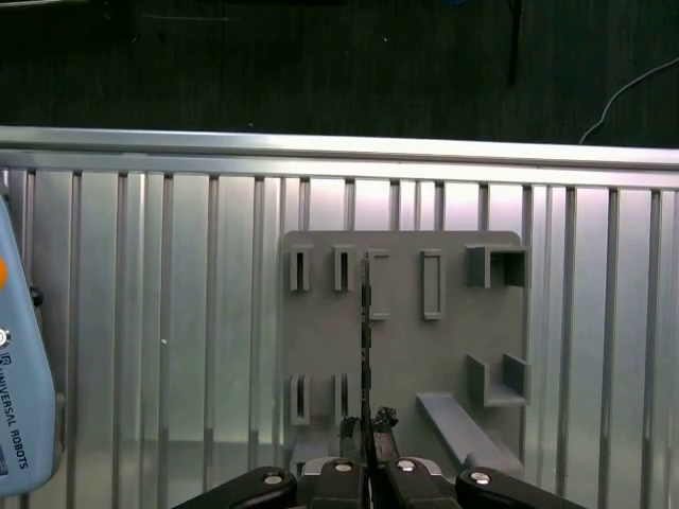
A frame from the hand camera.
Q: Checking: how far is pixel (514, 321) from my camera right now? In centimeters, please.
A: Estimated at 36.7 cm.
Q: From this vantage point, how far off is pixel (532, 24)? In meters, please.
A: 1.204 m, roughly.
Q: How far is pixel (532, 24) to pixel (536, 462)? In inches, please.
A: Roughly 49.5 in in a straight line.
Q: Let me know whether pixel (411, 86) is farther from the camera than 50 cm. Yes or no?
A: Yes
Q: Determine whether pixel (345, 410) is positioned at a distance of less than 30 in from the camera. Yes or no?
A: Yes
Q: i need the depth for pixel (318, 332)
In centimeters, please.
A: Roughly 36.2 cm from the viewpoint.
